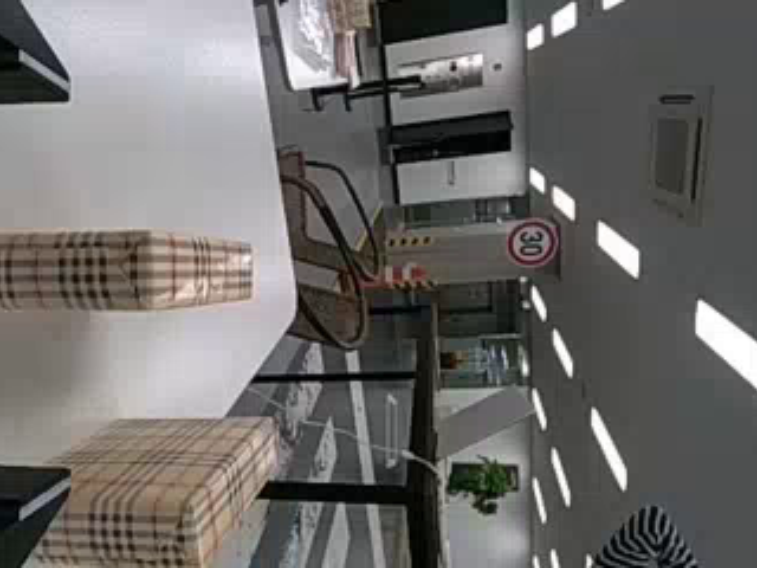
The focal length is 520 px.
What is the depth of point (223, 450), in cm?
25.7
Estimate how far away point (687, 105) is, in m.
3.498
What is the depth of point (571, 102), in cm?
654.7
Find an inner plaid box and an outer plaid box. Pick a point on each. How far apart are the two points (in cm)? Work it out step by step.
Inner plaid box: pixel (91, 273), depth: about 20.1 cm
Outer plaid box: pixel (171, 486), depth: about 22.0 cm
Difference in the image plane: about 9.5 cm
Depth difference = 22.0 - 20.1 = 1.9 cm
Straight-line distance = sqrt(difference in the image plane^2 + depth difference^2) = sqrt(9.5^2 + 1.9^2) = 9.7 cm
